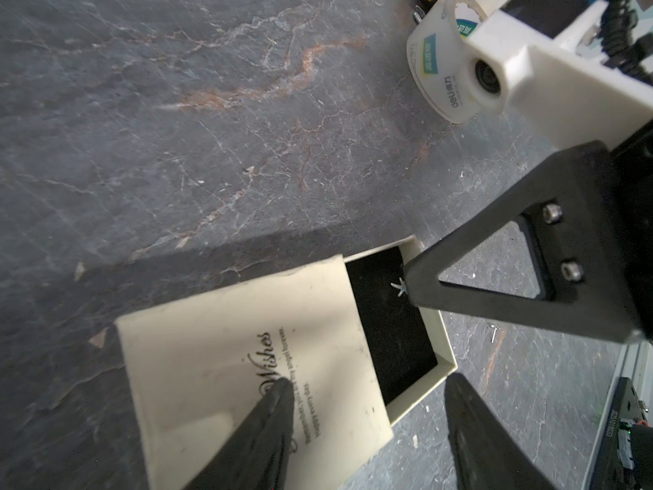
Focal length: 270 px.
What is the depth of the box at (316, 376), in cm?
11.6
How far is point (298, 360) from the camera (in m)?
0.104
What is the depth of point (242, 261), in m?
0.134
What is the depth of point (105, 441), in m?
0.094
